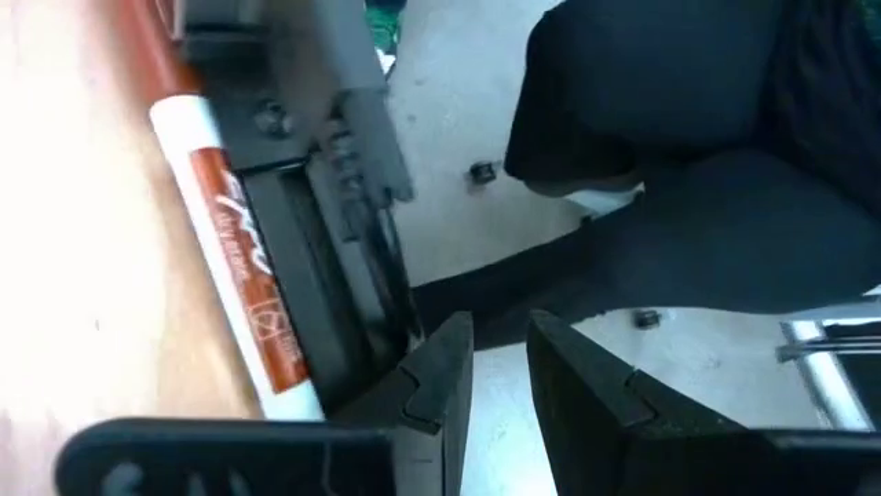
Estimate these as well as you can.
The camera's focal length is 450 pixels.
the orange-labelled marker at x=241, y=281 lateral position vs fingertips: left 0.049 meters
